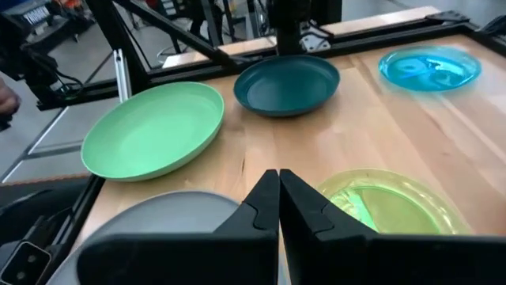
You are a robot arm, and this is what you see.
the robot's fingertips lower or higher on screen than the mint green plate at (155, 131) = lower
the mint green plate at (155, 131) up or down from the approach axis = down
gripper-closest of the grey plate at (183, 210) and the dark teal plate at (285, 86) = grey plate
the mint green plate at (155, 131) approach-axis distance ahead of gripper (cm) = 36
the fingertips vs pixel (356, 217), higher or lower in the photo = higher
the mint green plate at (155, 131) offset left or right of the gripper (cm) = 20 left
